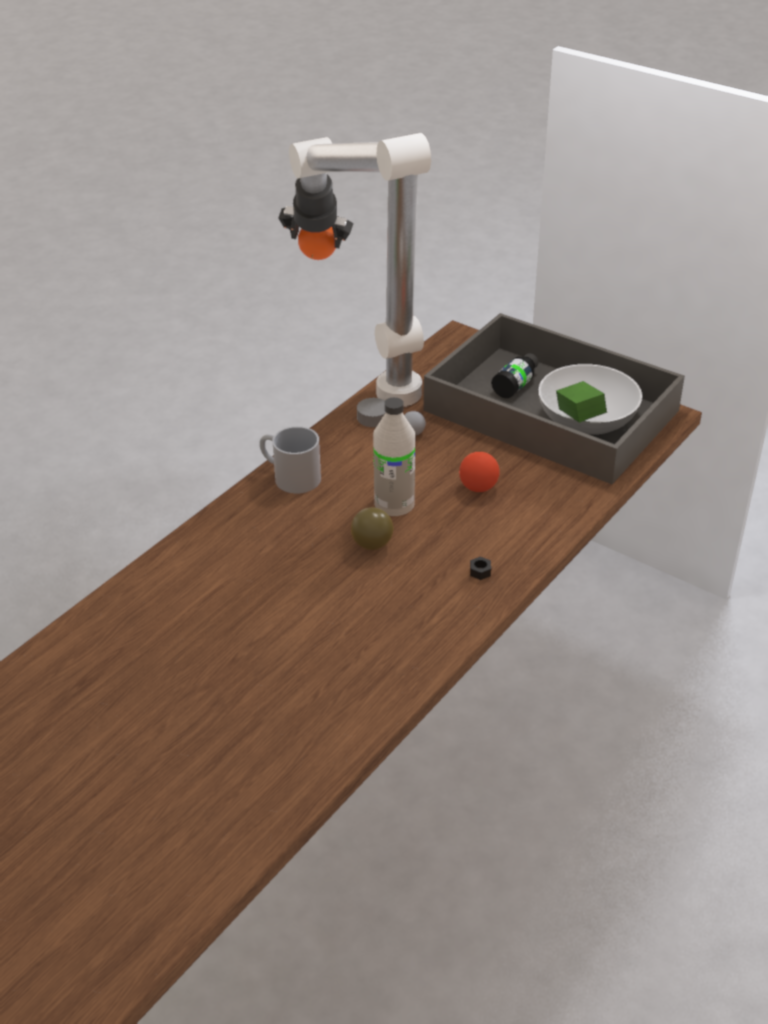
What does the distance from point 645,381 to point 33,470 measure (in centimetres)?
175.8

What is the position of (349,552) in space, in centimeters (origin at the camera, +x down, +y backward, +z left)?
(6.4, -204.5, 5.4)

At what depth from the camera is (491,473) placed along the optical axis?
6.951ft

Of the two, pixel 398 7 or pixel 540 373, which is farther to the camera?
pixel 398 7

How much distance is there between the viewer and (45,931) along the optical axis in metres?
1.530

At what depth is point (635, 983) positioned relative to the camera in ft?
7.408

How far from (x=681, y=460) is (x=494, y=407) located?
787 mm

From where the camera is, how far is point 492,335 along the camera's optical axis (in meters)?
2.446

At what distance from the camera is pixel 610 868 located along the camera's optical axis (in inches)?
96.05

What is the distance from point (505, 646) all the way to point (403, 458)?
961 mm

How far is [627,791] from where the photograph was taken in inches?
101.49

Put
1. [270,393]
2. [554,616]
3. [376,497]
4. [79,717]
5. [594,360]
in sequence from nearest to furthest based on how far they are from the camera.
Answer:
[79,717]
[376,497]
[594,360]
[554,616]
[270,393]

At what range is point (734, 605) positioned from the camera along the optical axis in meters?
2.984

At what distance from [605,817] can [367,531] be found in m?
0.897

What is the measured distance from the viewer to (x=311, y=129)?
16.616 feet

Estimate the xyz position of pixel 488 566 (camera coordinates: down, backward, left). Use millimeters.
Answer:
(84, -1991, -161)

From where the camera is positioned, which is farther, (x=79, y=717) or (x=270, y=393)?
(x=270, y=393)

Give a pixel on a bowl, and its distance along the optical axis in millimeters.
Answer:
(603, 379), 2343 millimeters

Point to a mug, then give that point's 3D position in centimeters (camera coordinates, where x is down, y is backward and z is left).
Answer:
(294,458), at (-8.7, -211.4, 14.6)
